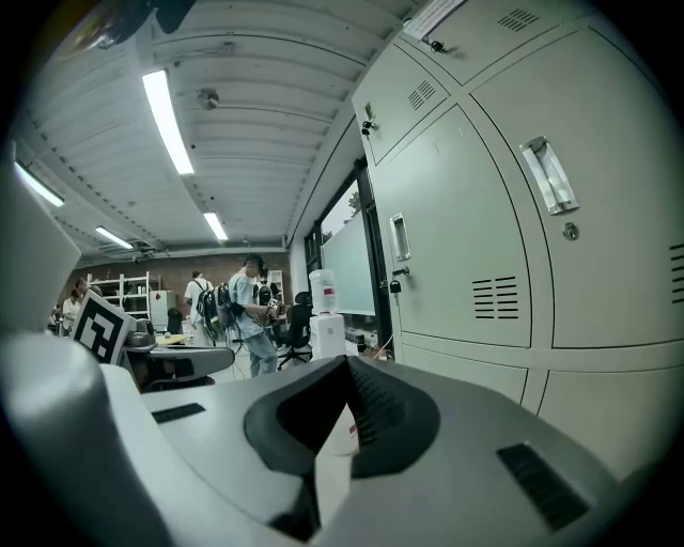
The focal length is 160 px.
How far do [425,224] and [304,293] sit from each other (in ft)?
7.70

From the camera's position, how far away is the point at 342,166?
1.83 metres

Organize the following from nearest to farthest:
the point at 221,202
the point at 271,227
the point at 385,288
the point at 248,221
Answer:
the point at 385,288 < the point at 221,202 < the point at 248,221 < the point at 271,227

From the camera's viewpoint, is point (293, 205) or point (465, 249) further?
point (293, 205)

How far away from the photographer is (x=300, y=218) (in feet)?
10.08

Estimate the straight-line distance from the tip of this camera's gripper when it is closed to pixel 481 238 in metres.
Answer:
0.26

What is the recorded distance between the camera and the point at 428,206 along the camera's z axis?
0.917 feet

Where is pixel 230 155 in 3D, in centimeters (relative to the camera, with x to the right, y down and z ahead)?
(-147.1, -156.6, 152.7)

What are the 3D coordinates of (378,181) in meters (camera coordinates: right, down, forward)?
(0.095, -0.264, 0.402)

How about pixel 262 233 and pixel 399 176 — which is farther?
pixel 262 233

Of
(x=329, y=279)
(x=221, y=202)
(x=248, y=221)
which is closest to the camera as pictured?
(x=329, y=279)

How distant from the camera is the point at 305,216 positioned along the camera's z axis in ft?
9.91

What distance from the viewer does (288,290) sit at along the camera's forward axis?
4.21m

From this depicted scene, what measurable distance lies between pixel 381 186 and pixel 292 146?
2039 millimetres

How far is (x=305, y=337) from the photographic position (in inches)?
97.36

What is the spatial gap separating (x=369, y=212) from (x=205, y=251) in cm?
435.9

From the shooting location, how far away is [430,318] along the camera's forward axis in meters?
0.29

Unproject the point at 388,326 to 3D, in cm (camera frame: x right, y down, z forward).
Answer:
(43.5, 49.2, 152.3)

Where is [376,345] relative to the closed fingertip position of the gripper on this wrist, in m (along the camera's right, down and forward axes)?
(0.345, 0.668, 1.484)

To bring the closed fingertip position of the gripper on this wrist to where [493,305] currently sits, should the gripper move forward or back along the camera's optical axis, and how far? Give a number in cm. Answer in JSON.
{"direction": "forward", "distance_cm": 8.2}

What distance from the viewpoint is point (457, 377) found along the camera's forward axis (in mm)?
234

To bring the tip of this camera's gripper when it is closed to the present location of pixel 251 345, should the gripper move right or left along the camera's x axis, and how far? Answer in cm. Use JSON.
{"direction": "left", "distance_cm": 93.5}

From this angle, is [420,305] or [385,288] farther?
[385,288]

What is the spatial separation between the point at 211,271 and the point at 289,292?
2238mm

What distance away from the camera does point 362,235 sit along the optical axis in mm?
1871

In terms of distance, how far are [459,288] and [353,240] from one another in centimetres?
189.7

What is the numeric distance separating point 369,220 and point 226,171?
2.16 m
